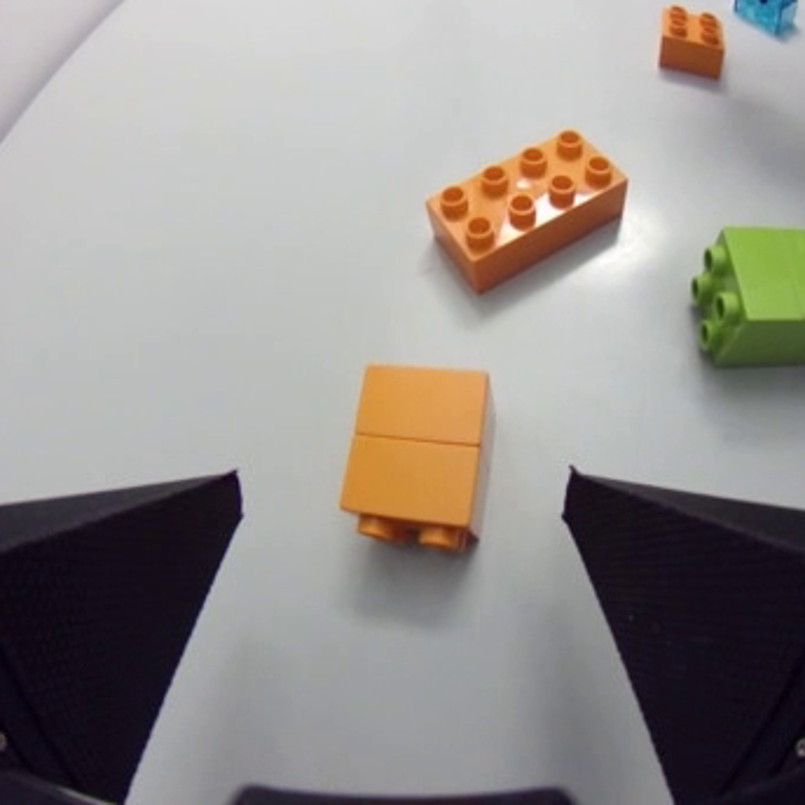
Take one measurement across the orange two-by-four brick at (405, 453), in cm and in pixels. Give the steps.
True size: about 3.1 cm
Opposite edges: (351, 447), (481, 463)
Apparent size = sqrt((481 - 351)^2 + (463 - 447)^2) = 131 px
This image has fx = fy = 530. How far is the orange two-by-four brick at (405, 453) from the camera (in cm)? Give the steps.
Depth = focal length * true size / apparent size = 530 * 3.1 / 131 = 12.5 cm
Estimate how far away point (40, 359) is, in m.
0.21
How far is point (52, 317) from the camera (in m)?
0.22
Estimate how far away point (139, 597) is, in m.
0.07
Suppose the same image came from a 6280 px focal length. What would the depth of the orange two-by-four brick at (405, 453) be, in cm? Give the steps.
Depth = focal length * true size / apparent size = 6280 * 3.1 / 131 = 148.6 cm
